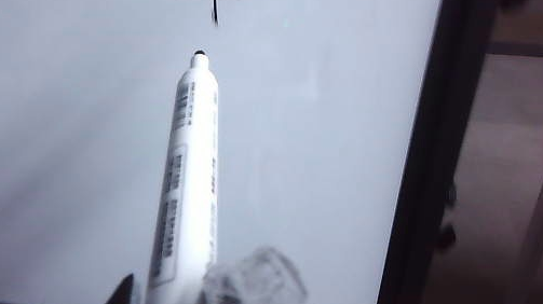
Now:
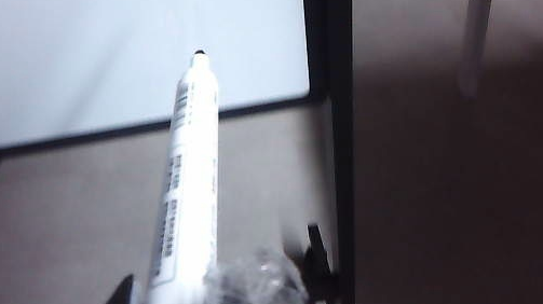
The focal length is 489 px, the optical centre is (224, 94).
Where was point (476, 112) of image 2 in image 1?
out of view
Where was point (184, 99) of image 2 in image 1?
moved
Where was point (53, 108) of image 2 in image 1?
out of view
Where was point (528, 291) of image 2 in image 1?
out of view
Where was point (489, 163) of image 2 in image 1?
out of view
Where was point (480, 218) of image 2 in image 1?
out of view
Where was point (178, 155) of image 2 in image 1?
moved
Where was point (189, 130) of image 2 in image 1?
moved
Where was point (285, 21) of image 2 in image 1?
[360, 296]
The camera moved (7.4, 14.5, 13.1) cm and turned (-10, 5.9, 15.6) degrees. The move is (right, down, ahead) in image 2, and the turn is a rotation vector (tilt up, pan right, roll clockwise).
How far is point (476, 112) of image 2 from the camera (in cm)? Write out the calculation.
In image 1: out of view, so can't triangulate
Depth ≈ 139.0 cm
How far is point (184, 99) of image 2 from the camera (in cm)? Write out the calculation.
In image 1: it moved, so can't triangulate
Depth ≈ 14.4 cm
